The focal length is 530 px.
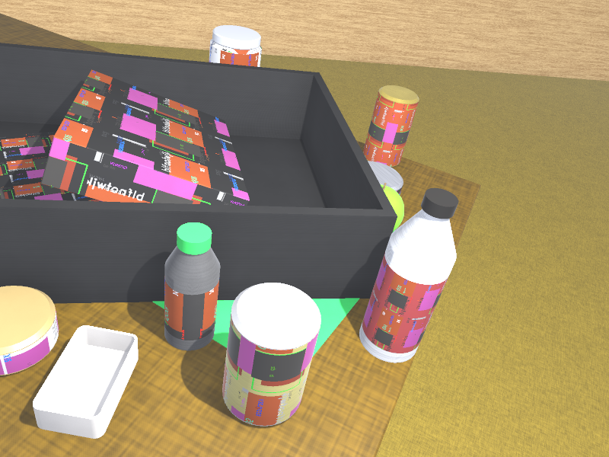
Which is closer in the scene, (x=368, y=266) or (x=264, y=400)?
(x=264, y=400)

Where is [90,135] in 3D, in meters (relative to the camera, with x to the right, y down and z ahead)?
(-0.217, -0.094, 0.533)

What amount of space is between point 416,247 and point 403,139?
1.404 feet

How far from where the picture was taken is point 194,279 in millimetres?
465

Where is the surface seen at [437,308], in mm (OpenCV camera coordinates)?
(434, 260, 1718)

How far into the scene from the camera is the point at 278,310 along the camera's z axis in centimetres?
42.8

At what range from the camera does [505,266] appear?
1963mm

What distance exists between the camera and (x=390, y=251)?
1.614 ft

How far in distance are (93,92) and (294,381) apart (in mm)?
450

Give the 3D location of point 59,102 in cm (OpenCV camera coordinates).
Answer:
(-37.3, -19.2, 80.1)

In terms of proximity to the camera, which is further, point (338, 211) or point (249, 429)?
point (338, 211)

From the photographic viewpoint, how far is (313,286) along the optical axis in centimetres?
59.3

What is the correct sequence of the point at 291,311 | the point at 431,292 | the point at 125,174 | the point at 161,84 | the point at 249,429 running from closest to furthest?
the point at 291,311, the point at 249,429, the point at 431,292, the point at 125,174, the point at 161,84

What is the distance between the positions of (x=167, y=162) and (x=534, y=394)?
134.2 centimetres

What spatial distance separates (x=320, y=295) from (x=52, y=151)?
1.035 ft

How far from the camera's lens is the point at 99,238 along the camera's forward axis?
50.0 centimetres

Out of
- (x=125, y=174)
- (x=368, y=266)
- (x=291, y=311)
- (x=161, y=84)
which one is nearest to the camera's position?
(x=291, y=311)

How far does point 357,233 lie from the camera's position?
55.6 centimetres

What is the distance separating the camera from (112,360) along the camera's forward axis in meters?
0.49

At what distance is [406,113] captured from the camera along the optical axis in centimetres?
83.1

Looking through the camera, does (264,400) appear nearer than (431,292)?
Yes

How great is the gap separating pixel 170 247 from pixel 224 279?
0.07 m

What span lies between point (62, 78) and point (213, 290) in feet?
1.61
